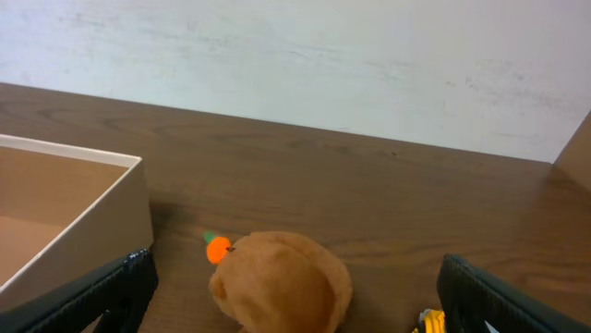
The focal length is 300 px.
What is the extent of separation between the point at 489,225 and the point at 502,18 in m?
0.34

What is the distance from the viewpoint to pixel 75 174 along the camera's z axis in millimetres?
280

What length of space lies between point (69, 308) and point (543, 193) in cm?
65.7

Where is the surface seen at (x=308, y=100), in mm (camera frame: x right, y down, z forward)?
(31, -125, 577)

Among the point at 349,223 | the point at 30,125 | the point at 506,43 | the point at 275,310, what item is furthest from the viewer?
the point at 506,43

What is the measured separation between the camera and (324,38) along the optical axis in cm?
51.8

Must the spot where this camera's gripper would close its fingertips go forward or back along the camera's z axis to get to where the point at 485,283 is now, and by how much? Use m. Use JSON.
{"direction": "back", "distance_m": 0.022}

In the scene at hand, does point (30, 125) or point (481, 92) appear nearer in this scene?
point (30, 125)

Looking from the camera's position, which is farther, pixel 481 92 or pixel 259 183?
pixel 481 92

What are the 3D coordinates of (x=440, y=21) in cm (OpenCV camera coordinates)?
(24.9, -24.1, 49.9)

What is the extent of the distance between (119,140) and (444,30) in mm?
566

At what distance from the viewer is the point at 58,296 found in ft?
0.20

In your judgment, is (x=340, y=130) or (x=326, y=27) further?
(x=340, y=130)

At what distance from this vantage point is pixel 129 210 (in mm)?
263

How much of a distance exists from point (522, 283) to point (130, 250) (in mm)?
407

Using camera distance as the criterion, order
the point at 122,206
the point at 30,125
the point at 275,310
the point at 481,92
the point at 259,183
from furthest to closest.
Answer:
1. the point at 481,92
2. the point at 30,125
3. the point at 259,183
4. the point at 122,206
5. the point at 275,310

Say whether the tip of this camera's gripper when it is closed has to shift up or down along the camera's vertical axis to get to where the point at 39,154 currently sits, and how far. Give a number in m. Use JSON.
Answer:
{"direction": "up", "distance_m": 0.044}

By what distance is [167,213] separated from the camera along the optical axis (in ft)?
1.15

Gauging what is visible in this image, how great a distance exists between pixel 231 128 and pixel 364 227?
1.025ft

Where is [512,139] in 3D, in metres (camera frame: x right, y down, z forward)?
(0.446, -0.053, 0.601)

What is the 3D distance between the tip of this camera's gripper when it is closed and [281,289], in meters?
0.11

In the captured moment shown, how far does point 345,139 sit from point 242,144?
0.21 m

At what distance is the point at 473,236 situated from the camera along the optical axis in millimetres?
387

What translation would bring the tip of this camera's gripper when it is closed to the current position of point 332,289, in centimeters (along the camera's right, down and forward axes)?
(2.7, 5.0, 10.8)

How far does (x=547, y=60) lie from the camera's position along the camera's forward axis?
1.721 feet

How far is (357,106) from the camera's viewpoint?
0.58 m

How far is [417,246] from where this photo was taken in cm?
35.8
